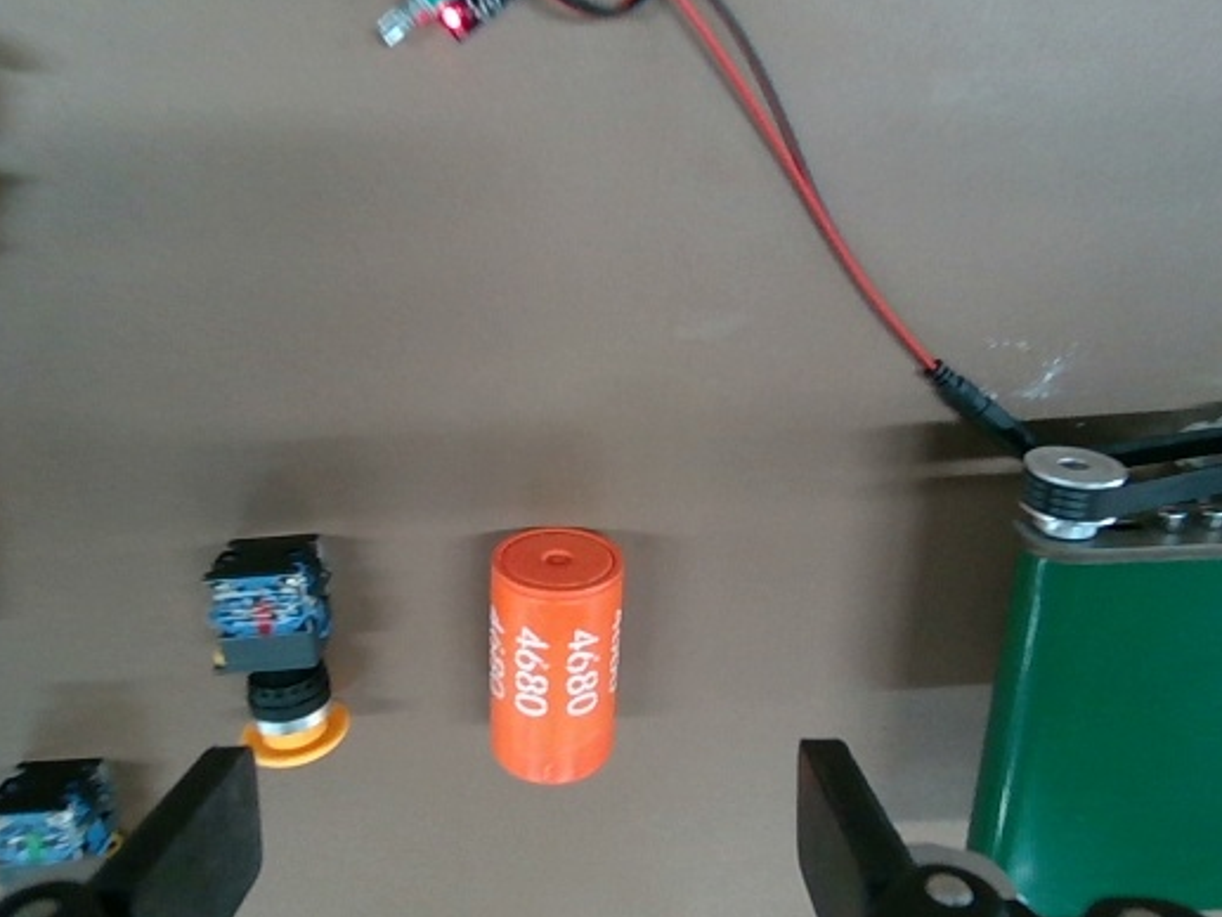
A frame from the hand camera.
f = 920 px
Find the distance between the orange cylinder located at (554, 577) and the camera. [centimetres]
That's 30.6 centimetres.
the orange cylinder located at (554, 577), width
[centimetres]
I'd estimate 4.4 centimetres.
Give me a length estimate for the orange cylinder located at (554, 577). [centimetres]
Maybe 8.9 centimetres.
